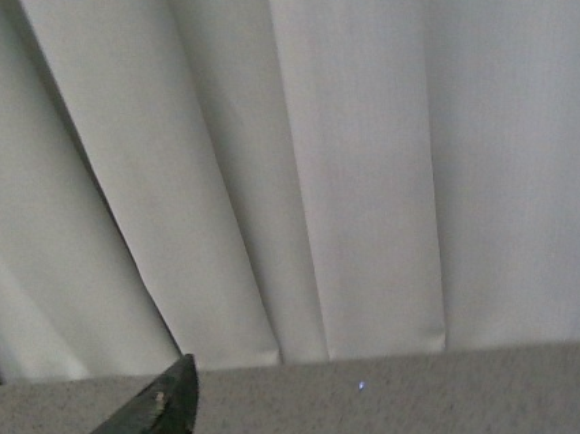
Q1. Compute the depth of pixel (x=440, y=178) in camera coordinates. Give it in metres.
A1. 0.380 m.

Q2. Which has the larger distance to the camera, pixel (x=38, y=361) or pixel (x=104, y=221)?
A2. Pixel (x=38, y=361).

Q3. What's the spatial distance between pixel (x=349, y=99) and pixel (x=390, y=80) in metres?
A3. 0.026 m.

Q4. camera-to-pixel (x=349, y=99) minus camera-to-pixel (x=128, y=425) in metres?
A4. 0.231 m.

Q5. please estimate depth for pixel (x=390, y=80)
Give it in metres.
A5. 0.311 m.

